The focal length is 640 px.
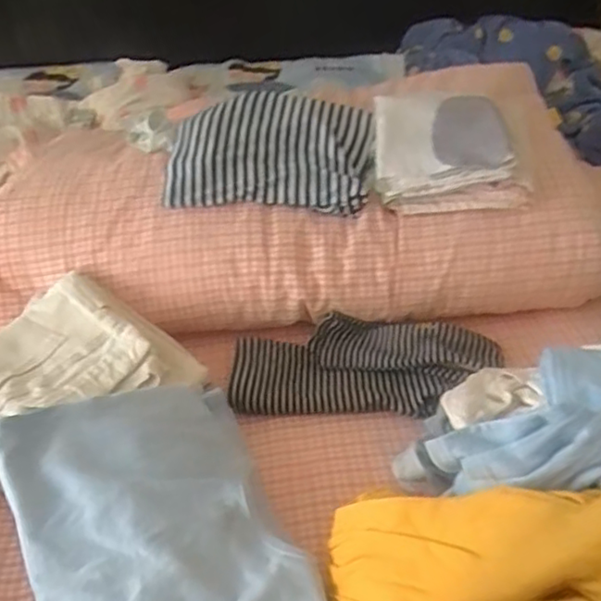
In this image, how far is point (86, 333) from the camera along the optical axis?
73.8cm

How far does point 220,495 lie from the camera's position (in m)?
0.549

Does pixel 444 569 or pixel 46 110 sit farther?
pixel 46 110

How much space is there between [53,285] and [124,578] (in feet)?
1.340

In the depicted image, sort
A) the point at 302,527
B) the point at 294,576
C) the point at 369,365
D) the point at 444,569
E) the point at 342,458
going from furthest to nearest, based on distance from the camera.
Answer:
the point at 369,365, the point at 342,458, the point at 302,527, the point at 294,576, the point at 444,569

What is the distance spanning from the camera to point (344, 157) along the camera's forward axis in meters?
0.877

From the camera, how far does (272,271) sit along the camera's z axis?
0.777 m

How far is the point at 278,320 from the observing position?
81.0 centimetres

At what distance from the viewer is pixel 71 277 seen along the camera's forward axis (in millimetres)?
779

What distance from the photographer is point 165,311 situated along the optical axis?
0.791 meters

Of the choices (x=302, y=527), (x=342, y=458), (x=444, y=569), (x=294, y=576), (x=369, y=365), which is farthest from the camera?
(x=369, y=365)

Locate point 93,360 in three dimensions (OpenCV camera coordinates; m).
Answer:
(-0.233, 0.068, 0.710)

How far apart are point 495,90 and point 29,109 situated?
89.7cm

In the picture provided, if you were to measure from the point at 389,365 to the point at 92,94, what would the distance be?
0.879m

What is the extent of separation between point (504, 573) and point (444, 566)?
5.6cm

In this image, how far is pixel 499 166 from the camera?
785 mm

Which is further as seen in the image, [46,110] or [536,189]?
[46,110]

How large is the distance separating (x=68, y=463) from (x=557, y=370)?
44.1 centimetres

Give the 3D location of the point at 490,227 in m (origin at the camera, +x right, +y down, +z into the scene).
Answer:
(0.234, -0.089, 0.795)

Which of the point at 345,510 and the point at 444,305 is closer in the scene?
the point at 345,510

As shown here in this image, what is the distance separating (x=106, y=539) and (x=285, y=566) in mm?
151

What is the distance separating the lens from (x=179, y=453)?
0.586 metres

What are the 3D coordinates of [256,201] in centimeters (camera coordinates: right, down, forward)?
(-5.6, -12.4, 80.9)
